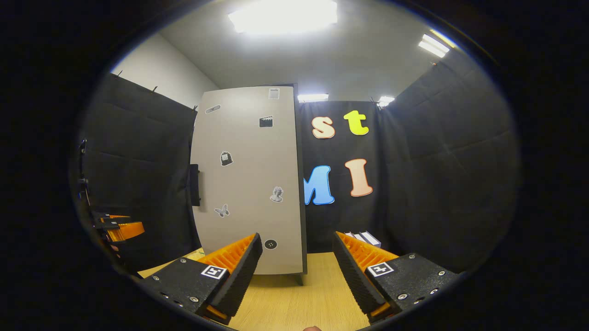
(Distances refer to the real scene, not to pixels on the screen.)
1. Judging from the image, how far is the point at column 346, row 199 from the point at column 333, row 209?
11.6 cm
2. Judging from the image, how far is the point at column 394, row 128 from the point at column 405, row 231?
81.4 cm
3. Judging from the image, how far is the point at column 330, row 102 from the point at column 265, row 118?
96.7 cm
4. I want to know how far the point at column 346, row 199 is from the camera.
92.8 cm
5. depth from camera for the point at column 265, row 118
42.2 cm
